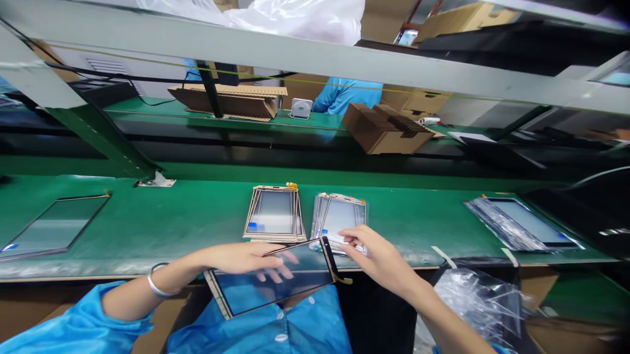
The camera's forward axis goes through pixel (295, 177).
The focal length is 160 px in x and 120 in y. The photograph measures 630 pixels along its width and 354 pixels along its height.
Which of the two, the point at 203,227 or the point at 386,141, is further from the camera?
the point at 386,141

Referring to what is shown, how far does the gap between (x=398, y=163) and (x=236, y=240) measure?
129.7 cm

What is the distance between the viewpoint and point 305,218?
1.531 ft

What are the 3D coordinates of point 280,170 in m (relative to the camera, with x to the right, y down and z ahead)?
(-0.069, -0.046, 0.729)

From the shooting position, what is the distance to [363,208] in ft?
1.655

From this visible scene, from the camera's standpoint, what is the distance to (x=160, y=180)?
0.498m

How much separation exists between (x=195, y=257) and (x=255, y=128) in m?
1.168

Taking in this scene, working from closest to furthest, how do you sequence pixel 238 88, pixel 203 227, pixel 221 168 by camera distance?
pixel 203 227 → pixel 221 168 → pixel 238 88

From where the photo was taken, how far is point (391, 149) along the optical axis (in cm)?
81.5

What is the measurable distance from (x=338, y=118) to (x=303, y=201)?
1.231 metres

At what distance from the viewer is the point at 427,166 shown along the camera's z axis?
1.240 meters

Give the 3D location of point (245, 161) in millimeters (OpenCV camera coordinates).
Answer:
(-396, -175, 1253)

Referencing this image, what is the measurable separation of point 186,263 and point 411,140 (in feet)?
3.313

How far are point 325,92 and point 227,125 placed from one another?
85.7cm

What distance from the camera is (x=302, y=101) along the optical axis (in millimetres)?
1016

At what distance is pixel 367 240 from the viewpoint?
0.225 meters

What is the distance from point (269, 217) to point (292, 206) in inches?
3.01

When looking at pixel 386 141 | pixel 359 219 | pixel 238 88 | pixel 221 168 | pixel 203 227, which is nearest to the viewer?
pixel 203 227

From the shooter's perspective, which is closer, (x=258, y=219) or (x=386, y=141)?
(x=258, y=219)

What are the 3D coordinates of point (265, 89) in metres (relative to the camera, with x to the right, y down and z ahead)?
(-0.183, -0.726, 0.961)

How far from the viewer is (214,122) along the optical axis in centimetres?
105.2

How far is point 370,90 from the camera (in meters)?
1.195

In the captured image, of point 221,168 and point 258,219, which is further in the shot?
point 221,168
